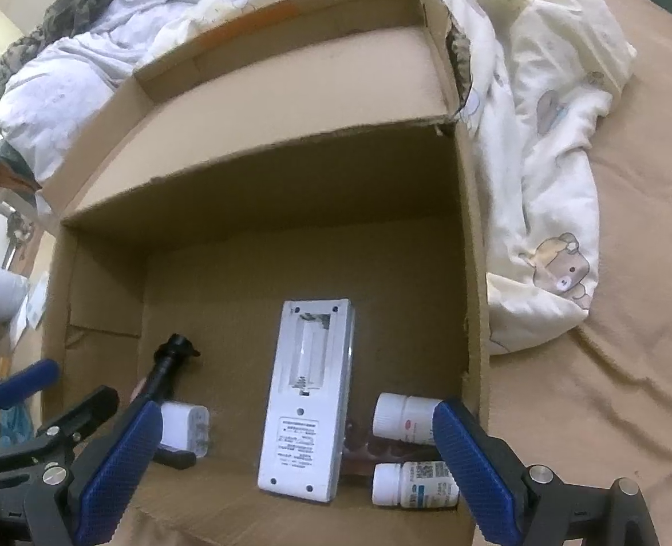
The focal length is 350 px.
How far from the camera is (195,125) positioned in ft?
0.662

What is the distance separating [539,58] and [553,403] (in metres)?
0.275

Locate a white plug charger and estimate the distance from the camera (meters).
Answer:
[185,427], 0.218 meters

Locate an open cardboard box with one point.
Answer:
(279,182)

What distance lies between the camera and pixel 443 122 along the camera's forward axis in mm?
124

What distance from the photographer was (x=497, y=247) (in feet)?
0.663

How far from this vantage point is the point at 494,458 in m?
0.076

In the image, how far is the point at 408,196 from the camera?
0.626ft

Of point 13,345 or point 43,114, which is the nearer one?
point 43,114

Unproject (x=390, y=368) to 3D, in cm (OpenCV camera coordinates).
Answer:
(3.3, 5.7, 20.7)

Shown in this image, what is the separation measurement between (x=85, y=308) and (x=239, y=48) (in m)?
0.259

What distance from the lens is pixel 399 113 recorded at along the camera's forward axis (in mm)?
132

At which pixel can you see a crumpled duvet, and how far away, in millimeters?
(521, 79), 237 millimeters

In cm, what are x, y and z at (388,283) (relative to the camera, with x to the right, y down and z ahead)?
(3.3, 0.6, 22.0)

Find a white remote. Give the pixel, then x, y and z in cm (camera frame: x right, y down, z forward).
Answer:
(308, 399), at (-1.5, 7.2, 19.1)

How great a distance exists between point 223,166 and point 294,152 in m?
0.037

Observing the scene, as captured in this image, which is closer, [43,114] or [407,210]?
[407,210]

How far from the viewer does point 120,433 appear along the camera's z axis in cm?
7.6

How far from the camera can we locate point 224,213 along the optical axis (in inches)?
8.51

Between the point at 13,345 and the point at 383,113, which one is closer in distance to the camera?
the point at 383,113

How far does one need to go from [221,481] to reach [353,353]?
120 mm
